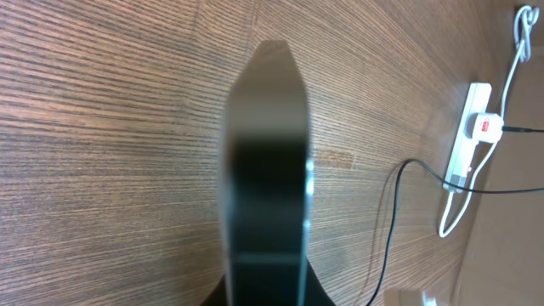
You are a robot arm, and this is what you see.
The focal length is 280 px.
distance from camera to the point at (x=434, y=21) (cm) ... 34.9
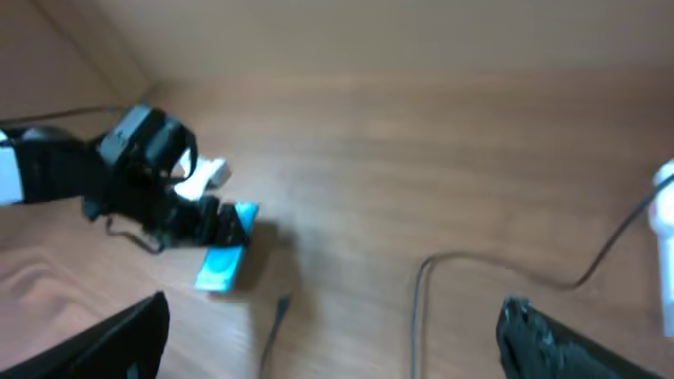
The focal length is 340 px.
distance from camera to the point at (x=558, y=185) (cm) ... 45.1
